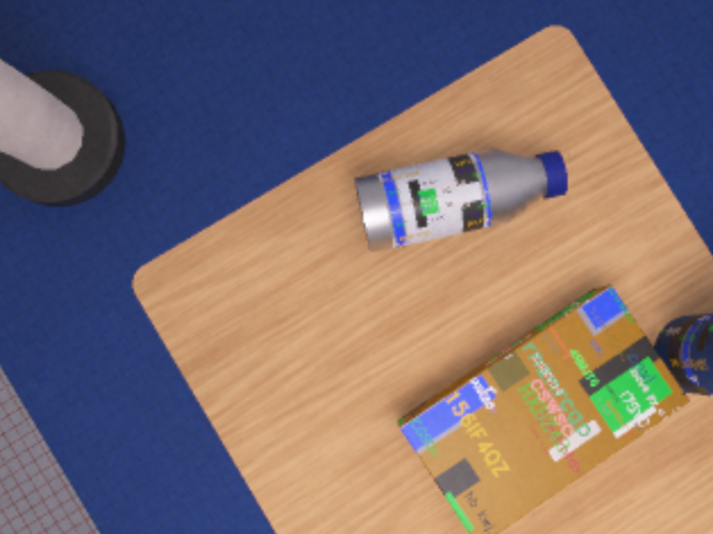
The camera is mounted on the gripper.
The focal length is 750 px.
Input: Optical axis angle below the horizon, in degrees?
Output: 84°
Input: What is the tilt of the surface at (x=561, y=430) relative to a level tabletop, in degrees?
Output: 0°
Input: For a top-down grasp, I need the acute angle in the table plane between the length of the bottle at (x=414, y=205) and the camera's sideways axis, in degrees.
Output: 12°
